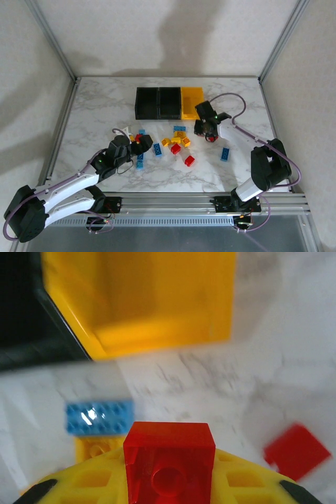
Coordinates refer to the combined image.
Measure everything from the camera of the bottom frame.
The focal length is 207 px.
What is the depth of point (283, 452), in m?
0.168
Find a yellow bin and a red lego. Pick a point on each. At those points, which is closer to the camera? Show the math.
Yellow bin: pixel (158, 299), depth ≈ 20.2 cm
Red lego: pixel (169, 462), depth ≈ 7.0 cm
Depths: 7.0 < 20.2
Closer: red lego
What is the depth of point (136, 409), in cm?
20.6
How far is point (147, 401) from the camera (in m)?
0.204
